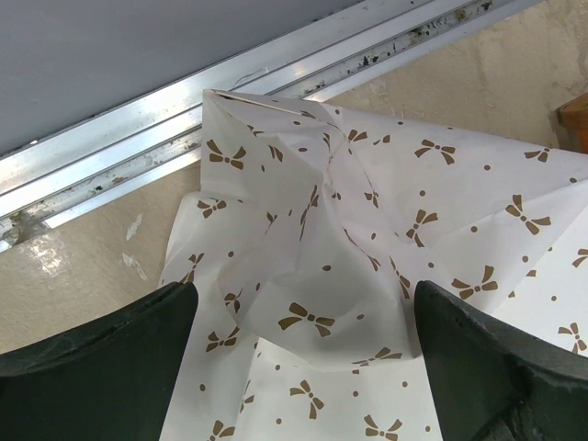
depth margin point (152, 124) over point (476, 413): 5.5in
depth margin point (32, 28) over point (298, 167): 2.2in
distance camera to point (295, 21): 9.6in
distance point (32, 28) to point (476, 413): 9.8in
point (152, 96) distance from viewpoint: 9.2in
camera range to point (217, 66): 9.3in
